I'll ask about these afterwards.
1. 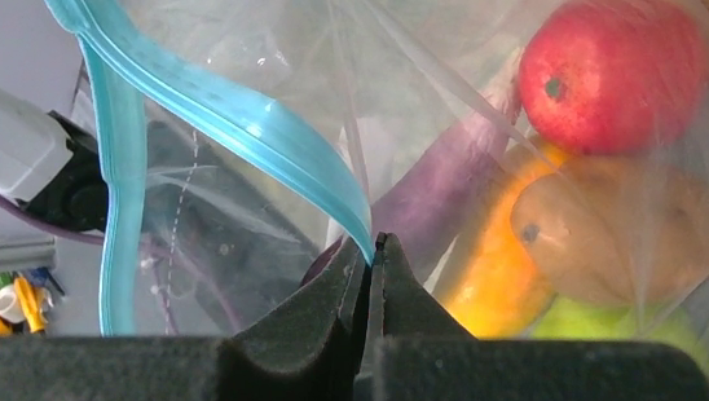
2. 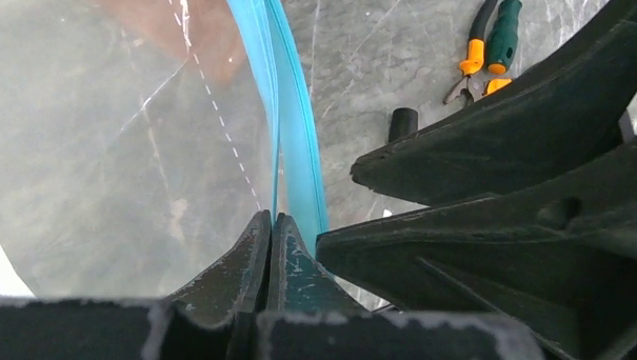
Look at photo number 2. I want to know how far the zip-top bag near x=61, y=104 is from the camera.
About 0.30 m
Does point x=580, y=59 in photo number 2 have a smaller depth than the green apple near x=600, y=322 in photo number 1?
Yep
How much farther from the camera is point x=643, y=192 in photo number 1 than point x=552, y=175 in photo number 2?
0.07 m
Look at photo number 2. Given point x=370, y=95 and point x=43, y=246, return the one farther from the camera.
Point x=370, y=95
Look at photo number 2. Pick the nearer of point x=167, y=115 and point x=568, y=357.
Point x=568, y=357
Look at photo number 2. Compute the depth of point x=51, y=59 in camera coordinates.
About 0.30 m
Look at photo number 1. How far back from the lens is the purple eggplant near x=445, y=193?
About 0.27 m
